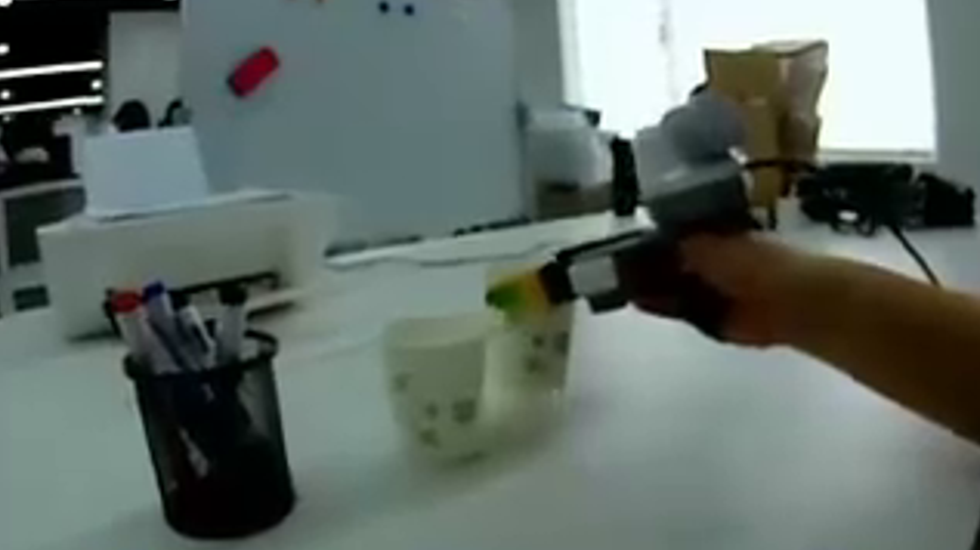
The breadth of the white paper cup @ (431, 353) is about 5.9 cm.
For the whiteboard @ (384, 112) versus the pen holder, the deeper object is the whiteboard.
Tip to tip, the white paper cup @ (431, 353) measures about 9.6 cm.
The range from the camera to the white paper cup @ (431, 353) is 37.8 cm.
